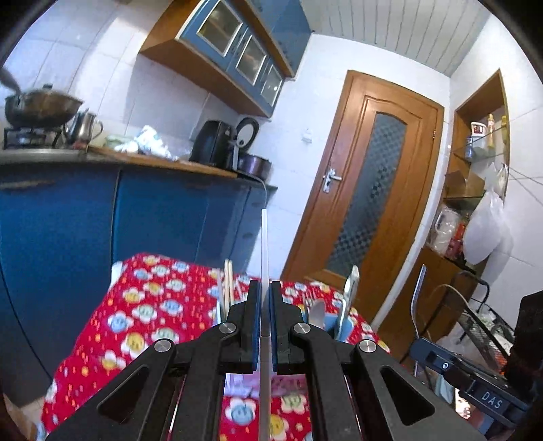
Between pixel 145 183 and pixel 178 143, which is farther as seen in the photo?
pixel 178 143

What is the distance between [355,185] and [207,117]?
1.157m

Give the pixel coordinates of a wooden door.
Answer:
(367, 190)

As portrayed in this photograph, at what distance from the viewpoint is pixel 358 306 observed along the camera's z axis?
148.1cm

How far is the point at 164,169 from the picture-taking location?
1.950 feet

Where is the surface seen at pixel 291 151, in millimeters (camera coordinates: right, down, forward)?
(184, -621, 1516)

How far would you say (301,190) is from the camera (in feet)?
5.034

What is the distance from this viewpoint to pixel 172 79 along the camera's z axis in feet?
2.865

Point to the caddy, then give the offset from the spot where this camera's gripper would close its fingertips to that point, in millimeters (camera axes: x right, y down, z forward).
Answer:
(334,326), offset (100, 103, 144)

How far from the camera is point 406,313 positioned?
3.603 feet

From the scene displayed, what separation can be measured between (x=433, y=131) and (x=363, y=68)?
75.8cm

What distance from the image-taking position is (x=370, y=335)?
40.5 centimetres

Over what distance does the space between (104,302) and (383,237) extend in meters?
1.578

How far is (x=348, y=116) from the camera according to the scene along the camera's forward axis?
1.302 m

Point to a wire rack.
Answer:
(482, 326)

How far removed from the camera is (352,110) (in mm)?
1282

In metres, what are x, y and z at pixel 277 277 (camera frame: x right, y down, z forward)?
(0.083, 0.369, 1.692)

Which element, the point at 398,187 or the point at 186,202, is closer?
the point at 186,202

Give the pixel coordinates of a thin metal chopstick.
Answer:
[265, 251]

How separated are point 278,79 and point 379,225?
1.357 m

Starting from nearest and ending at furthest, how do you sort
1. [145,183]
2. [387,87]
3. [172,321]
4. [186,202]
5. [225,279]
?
[225,279], [172,321], [145,183], [186,202], [387,87]
